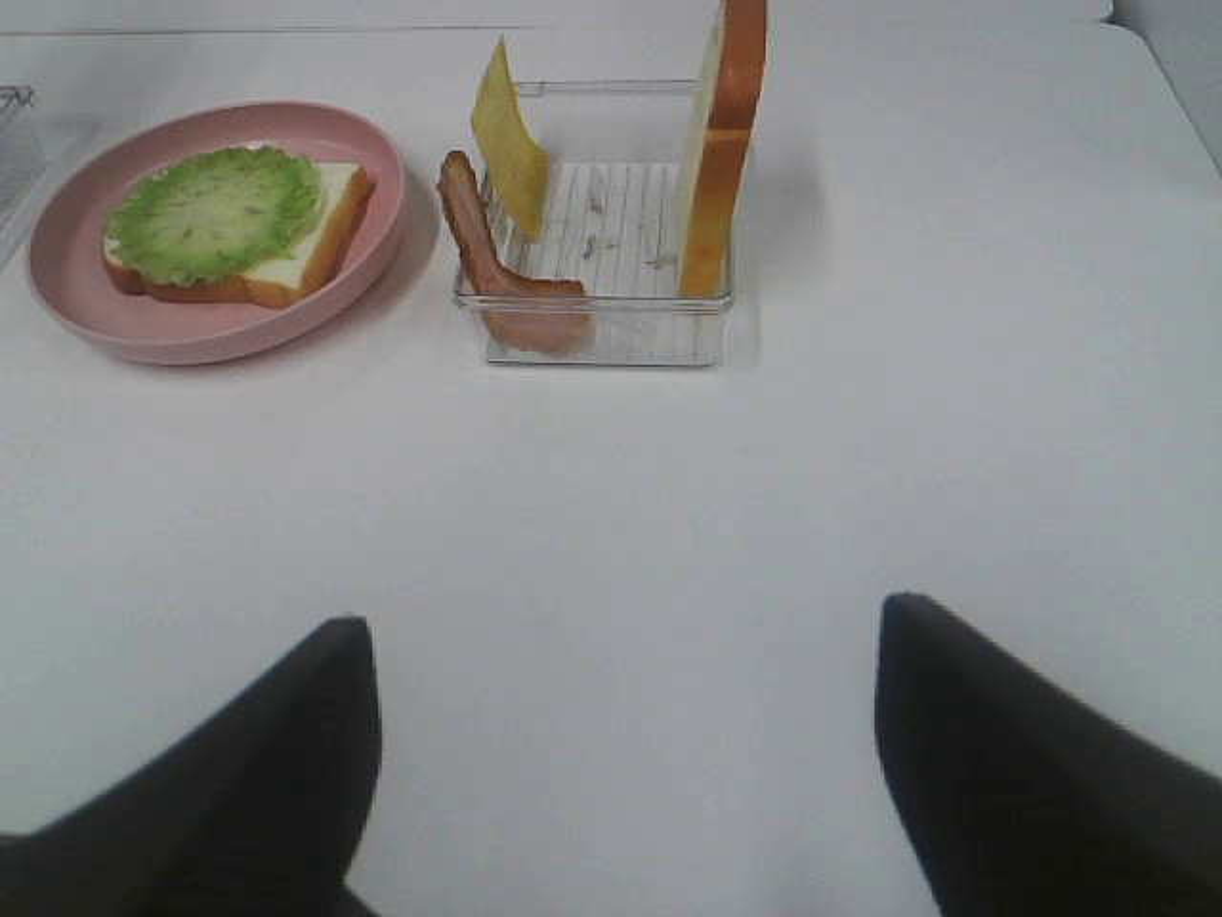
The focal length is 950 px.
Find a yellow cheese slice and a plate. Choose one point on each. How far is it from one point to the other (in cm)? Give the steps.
Yellow cheese slice: at (516, 161), depth ~ 53.1 cm
Plate: at (142, 329), depth ~ 50.3 cm
Gap in the image plane ~ 21.5 cm
Depth gap = 53.1 - 50.3 = 2.8 cm
Straight-line distance = sqrt(gap in the image plane**2 + depth gap**2) = sqrt(21.5**2 + 2.8**2) = 21.7 cm
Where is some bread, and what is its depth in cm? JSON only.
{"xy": [732, 71], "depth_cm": 41.0}
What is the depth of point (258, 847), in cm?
8.4
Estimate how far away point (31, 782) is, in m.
0.358
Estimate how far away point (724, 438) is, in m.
0.444
